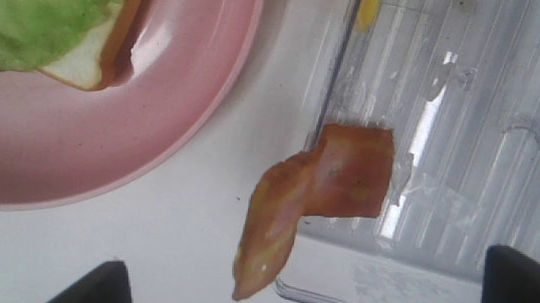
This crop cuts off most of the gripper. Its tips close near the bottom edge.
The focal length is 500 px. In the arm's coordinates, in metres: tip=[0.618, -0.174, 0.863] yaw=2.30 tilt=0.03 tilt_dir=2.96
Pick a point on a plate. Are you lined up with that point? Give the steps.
Plate: at (57, 143)
Going straight down, the gripper lands at: (294, 216)
Error right in the picture: about -0.100 m
Error up in the picture: about 0.001 m
Picture right, in the arm's axes = (cos(yaw), sin(yaw)) = (cos(2.30), sin(2.30)) = (-0.666, 0.746)
Picture up, in the arm's axes = (-sin(yaw), cos(yaw)) = (-0.746, -0.666)
Move = error right * picture right + error up * picture up = -0.100 * (-0.666, 0.746) + 0.001 * (-0.746, -0.666) = (0.066, -0.075) m
New position = tip + move = (0.618, -0.174) + (0.066, -0.075) = (0.684, -0.249) m
Distance to move = sqrt(0.066^2 + (-0.075)^2) = 0.100 m
Lined up (within 0.02 m)? 0.100 >= 0.02, so no
